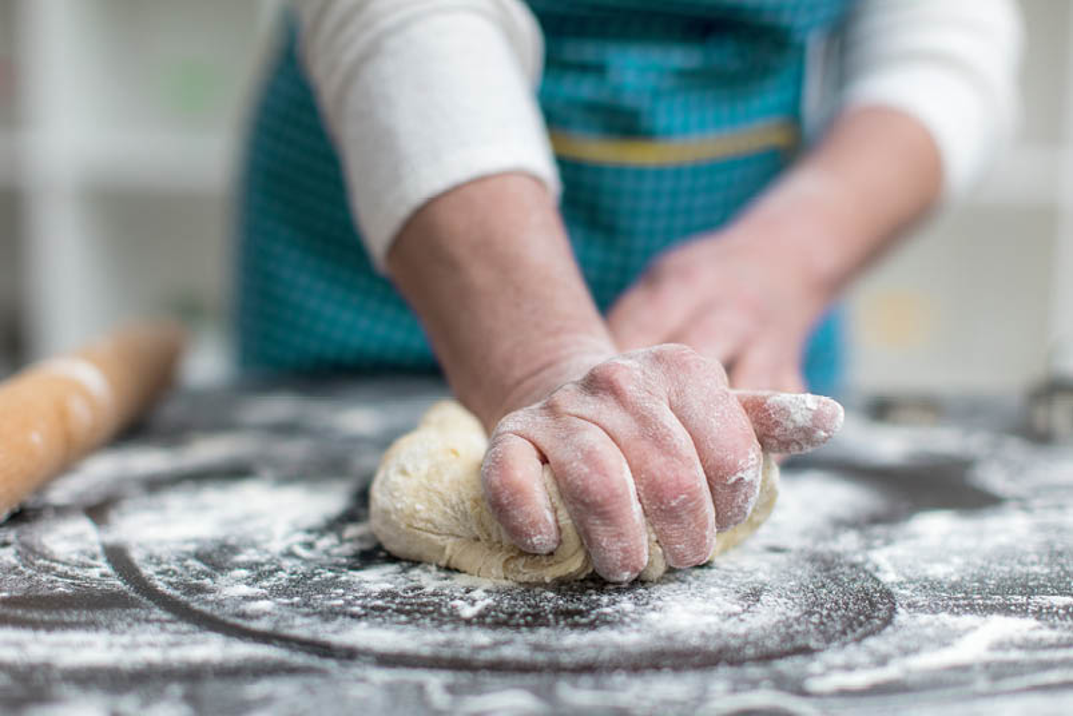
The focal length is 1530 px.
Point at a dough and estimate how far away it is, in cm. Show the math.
Location: (463, 521)
Opposite edges: (370, 493), (751, 533)
Apparent size = √((751 − 370)² + (533 − 493)²) = 383 px
True size ≈ 17.0 cm
Distance = focal length × true size ÷ apparent size = 1530 × 17.0 ÷ 383 = 67.9 cm
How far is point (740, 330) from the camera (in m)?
0.874
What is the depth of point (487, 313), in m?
0.744
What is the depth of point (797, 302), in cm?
93.9
